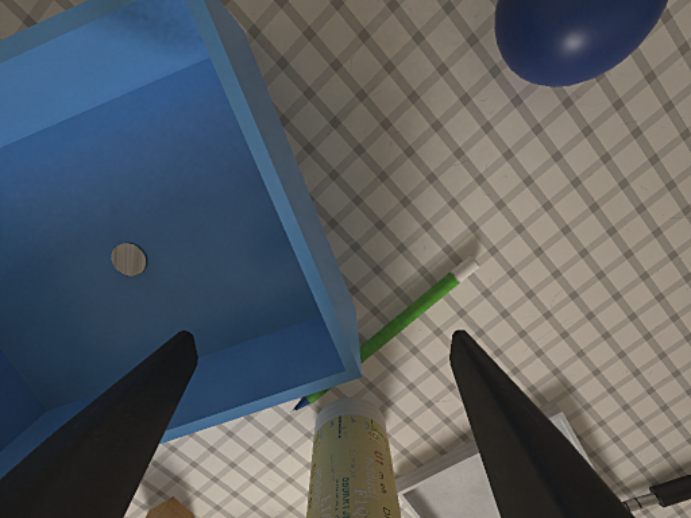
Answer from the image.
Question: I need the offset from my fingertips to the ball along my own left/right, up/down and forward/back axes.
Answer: 0.086 m right, 0.105 m up and 0.033 m forward, gripper frame.

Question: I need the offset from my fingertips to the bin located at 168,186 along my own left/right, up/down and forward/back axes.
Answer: 0.082 m left, 0.046 m up and 0.068 m forward, gripper frame.

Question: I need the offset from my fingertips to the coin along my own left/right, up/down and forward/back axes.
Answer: 0.106 m left, 0.009 m up and 0.061 m forward, gripper frame.

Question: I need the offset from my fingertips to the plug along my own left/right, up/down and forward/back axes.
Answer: 0.220 m right, 0.154 m down and 0.045 m forward, gripper frame.

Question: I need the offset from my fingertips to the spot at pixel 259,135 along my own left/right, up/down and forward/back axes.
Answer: 0.019 m left, 0.074 m up and 0.012 m forward, gripper frame.

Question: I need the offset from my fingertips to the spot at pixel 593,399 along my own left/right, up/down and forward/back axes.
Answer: 0.165 m right, 0.087 m down and 0.061 m forward, gripper frame.

